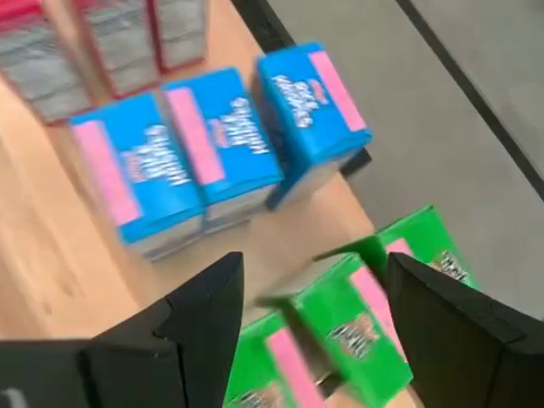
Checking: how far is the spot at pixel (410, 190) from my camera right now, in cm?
Roughly 147.3 cm

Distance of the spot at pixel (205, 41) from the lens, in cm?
Roughly 31.3 cm

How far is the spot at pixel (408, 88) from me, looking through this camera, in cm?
Roughly 160.4 cm

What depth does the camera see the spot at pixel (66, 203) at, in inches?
Roughly 16.8 in

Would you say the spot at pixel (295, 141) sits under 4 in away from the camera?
No

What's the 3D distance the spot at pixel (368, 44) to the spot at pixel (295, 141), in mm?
Roughly 1627 mm

